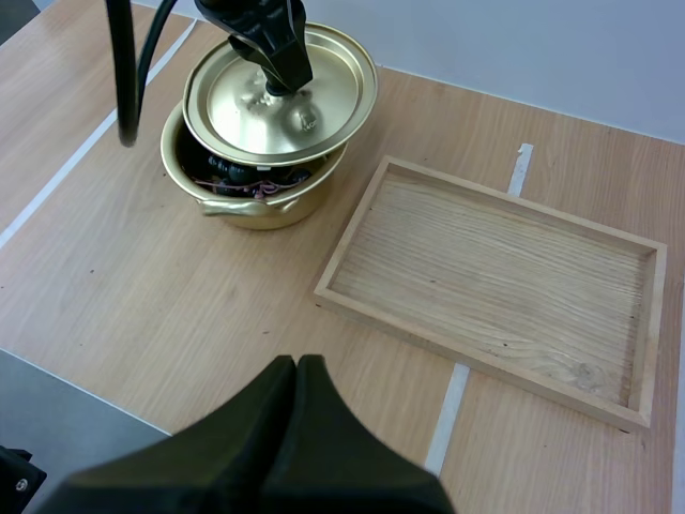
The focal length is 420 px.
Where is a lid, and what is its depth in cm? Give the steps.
Position in the image: (253, 127)
Edges: (186, 119), (376, 77)
Apparent size = √((376 - 186)² + (119 - 77)²) = 195 px
Physical size ≈ 16.1 cm
Distance = focal length · physical size / apparent size = 420 · 16.1 / 195 = 34.7 cm
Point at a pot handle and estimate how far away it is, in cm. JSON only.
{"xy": [212, 208], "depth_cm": 29.7}
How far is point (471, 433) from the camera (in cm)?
31.0
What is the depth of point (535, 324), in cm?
33.9
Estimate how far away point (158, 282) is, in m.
0.375
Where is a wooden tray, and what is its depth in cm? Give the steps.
Position in the image: (536, 295)
Edges: (351, 218), (658, 342)
Apparent size = √((658 - 351)² + (342 - 218)²) = 331 px
Physical size ≈ 26.2 cm
Distance = focal length · physical size / apparent size = 420 · 26.2 / 331 = 33.2 cm
